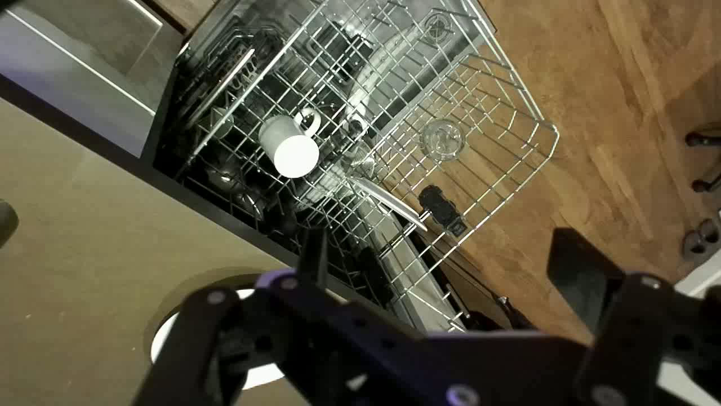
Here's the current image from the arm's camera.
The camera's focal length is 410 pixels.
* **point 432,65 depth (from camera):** 0.815 meters
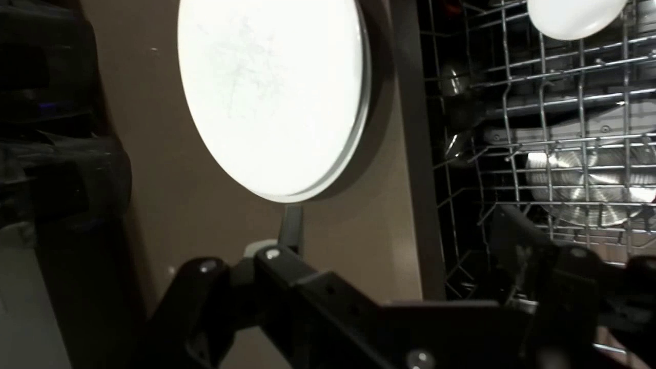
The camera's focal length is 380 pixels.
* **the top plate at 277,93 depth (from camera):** 0.282 meters
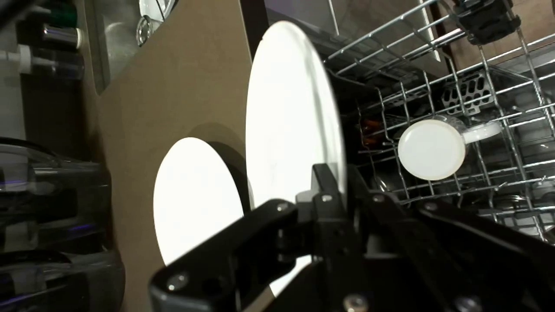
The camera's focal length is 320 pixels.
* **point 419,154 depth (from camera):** 0.431 meters
